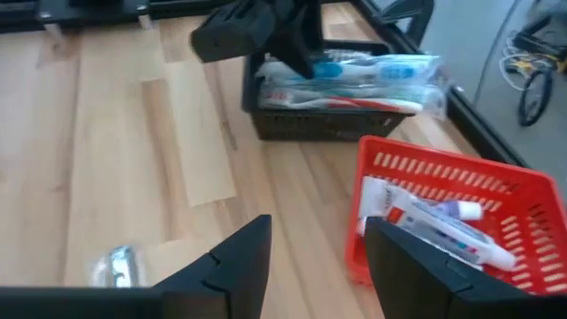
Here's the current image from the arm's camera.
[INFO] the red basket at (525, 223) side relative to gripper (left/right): Right
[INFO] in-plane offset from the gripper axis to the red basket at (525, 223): 17 cm right / 7 cm down
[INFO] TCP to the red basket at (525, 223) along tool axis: 12 cm
